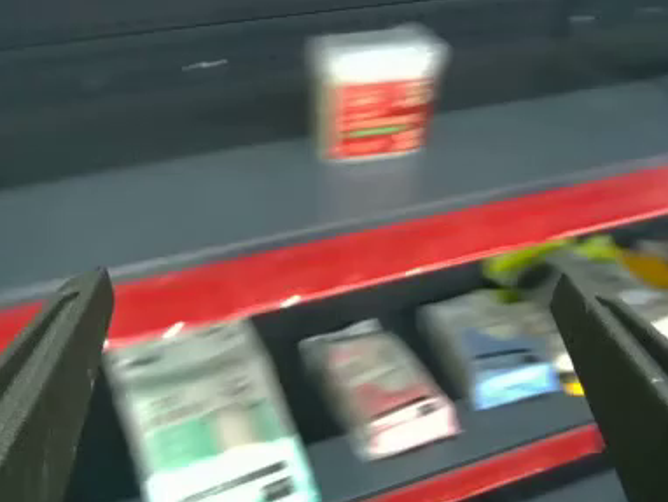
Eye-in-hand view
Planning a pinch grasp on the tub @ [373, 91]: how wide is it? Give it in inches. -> 3.7in
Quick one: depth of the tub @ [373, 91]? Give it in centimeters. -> 42.9cm
